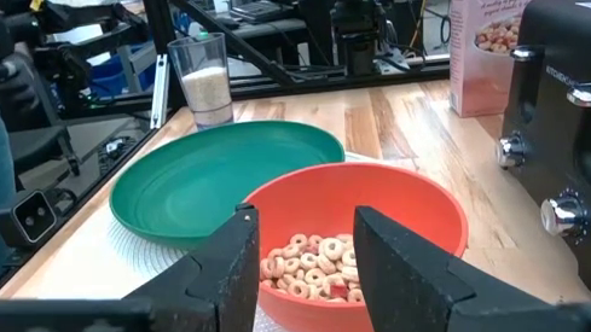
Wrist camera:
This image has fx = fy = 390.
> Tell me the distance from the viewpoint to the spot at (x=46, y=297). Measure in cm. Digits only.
33.2
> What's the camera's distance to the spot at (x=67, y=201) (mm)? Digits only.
472
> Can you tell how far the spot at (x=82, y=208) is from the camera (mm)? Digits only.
472
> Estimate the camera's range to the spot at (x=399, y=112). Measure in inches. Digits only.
24.1
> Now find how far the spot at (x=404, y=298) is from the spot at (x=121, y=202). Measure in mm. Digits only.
397
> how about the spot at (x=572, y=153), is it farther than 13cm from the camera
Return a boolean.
True
